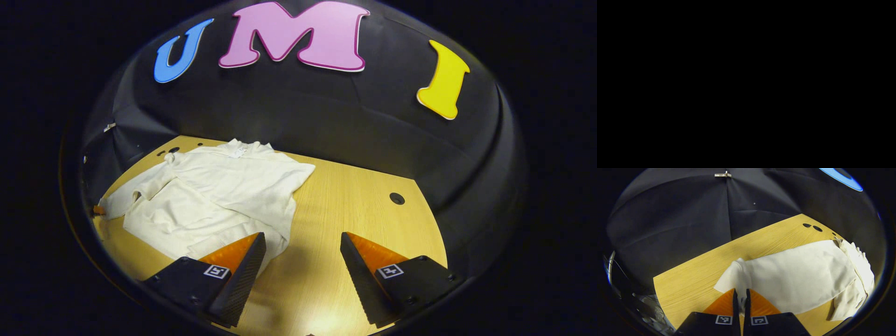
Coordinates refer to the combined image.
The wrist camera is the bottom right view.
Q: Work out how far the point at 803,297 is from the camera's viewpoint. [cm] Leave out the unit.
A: 13.7
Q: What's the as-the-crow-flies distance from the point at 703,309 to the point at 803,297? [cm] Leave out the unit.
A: 18.4
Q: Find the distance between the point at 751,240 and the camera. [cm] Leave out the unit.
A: 26.2
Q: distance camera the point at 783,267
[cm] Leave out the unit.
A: 18.9
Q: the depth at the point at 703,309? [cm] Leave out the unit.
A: 12.2
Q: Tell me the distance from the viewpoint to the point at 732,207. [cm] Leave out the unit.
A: 51.5
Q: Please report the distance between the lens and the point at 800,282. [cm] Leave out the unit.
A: 16.2
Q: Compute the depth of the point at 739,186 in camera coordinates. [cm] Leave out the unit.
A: 42.4
